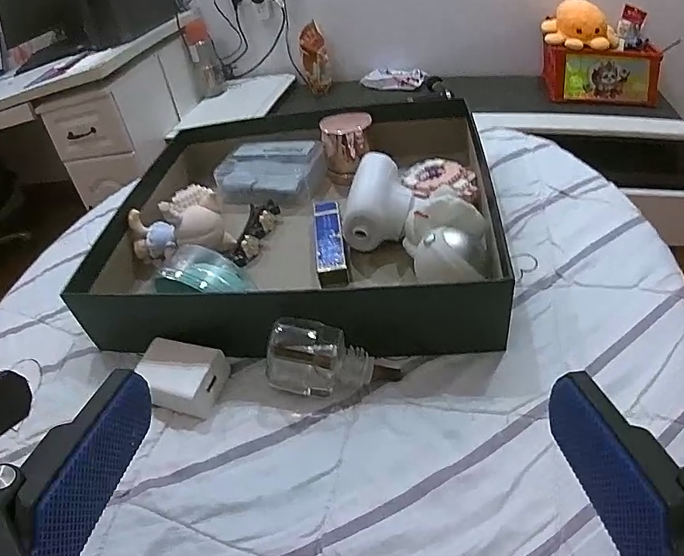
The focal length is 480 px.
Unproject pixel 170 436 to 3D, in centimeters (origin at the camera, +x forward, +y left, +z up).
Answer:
(25.3, 9.8, -9.2)

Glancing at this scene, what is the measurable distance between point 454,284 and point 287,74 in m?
1.435

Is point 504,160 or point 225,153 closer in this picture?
point 504,160

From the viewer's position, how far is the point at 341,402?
10.06 inches

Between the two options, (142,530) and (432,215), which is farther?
(432,215)

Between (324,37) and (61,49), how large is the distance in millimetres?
941

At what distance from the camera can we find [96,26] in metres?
1.116

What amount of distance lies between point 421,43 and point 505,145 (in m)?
1.085

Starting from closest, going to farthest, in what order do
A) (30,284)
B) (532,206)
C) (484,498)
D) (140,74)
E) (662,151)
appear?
(484,498)
(532,206)
(30,284)
(662,151)
(140,74)

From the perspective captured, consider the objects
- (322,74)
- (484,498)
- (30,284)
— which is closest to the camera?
(484,498)

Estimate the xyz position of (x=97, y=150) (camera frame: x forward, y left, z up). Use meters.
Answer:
(1.180, 0.685, 0.346)

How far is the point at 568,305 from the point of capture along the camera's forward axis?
0.272m

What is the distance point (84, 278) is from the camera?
30.2 centimetres

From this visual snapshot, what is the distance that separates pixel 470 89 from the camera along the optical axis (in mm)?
1263

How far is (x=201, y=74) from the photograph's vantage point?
1406 mm

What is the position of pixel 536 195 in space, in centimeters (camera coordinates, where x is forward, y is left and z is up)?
(35.3, -15.4, 6.3)

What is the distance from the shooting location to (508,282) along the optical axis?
226mm

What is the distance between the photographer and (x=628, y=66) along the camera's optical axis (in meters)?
1.012

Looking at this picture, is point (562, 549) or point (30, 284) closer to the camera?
point (562, 549)

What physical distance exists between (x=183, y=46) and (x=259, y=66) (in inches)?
10.68

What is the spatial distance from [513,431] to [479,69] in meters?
1.369

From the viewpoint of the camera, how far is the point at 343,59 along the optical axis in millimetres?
1410

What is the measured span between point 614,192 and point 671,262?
0.279 ft
